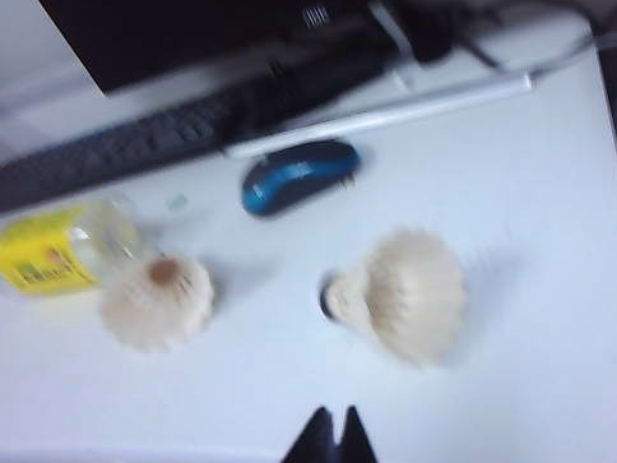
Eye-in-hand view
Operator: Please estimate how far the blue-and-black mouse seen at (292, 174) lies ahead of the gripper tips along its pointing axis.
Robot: Roughly 12.1 inches.
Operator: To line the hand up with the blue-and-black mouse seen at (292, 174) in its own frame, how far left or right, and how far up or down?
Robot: Left 2.9 inches / down 5.2 inches.
